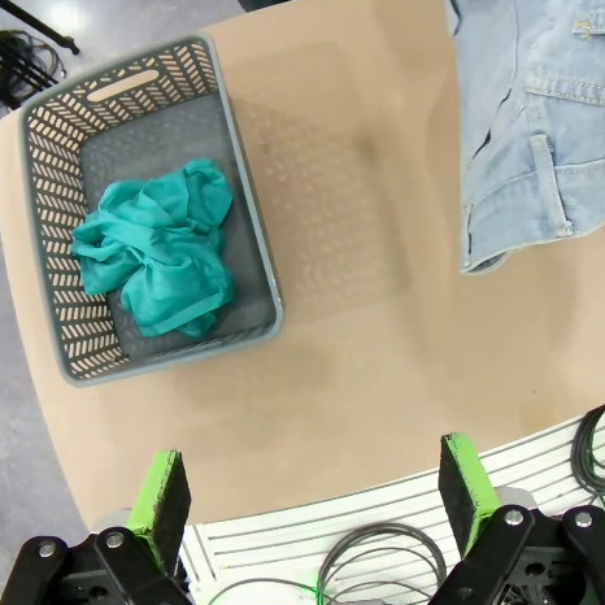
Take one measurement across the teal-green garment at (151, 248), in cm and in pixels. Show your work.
True span ~ 16.0 cm
Edges: (151, 180), (153, 336)
Span in pixels = sqrt((153 - 151)**2 + (336 - 180)**2) = 156 px
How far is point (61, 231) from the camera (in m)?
0.46
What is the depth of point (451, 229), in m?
0.50
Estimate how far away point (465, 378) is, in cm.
50.5
